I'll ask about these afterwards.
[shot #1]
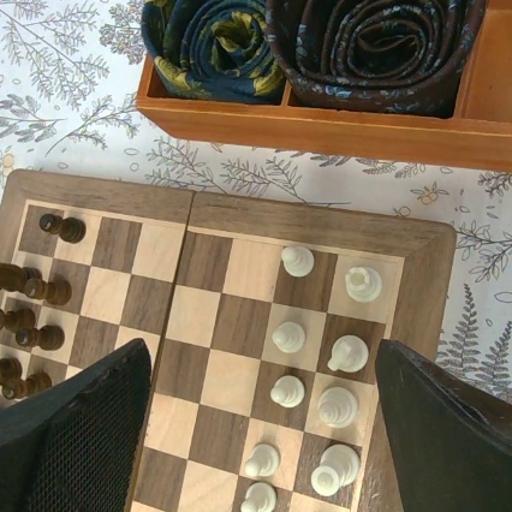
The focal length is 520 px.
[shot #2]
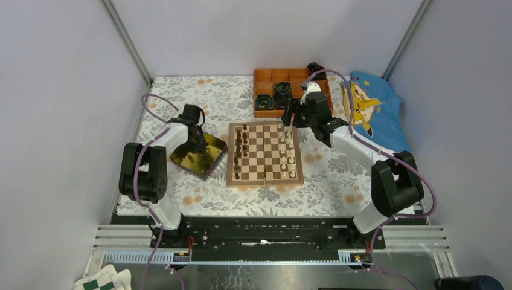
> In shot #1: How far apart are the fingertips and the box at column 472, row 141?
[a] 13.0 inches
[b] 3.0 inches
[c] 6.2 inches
c
